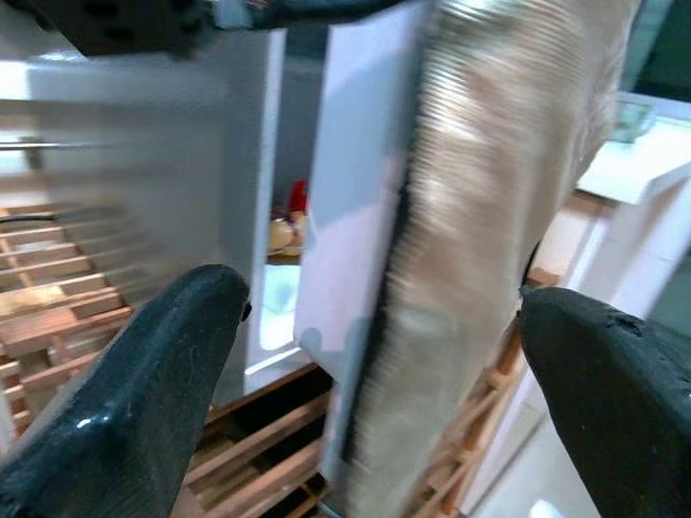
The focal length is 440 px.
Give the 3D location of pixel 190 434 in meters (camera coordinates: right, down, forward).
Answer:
(-0.027, 0.031, 0.077)

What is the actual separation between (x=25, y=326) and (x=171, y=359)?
383 mm

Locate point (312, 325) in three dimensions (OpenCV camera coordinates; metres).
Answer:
(-0.020, 0.041, 0.262)

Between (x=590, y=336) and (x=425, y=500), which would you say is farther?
(x=425, y=500)

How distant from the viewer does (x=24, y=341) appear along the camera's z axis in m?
0.35

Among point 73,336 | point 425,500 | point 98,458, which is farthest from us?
point 425,500

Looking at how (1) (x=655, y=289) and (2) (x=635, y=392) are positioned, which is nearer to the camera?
(2) (x=635, y=392)

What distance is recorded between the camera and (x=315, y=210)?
8.92 inches

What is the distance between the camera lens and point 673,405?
6.0cm

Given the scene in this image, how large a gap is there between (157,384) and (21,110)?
1.942 feet

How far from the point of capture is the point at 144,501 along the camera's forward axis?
0.208 feet

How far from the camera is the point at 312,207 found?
22.6 cm

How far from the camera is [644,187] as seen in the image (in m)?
0.52

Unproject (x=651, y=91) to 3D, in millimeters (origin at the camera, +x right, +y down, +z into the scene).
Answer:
(661, -361, 939)

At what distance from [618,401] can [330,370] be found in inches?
9.01

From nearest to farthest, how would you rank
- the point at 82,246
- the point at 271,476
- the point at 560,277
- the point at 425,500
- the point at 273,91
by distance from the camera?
the point at 273,91 → the point at 271,476 → the point at 82,246 → the point at 560,277 → the point at 425,500

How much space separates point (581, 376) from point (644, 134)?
988mm

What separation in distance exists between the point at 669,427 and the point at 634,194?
1.833 ft

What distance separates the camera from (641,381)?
0.06m

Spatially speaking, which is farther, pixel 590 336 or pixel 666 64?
pixel 666 64

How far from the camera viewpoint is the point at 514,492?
3.055ft

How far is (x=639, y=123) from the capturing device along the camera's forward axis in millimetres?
830

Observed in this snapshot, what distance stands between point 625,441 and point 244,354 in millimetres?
229
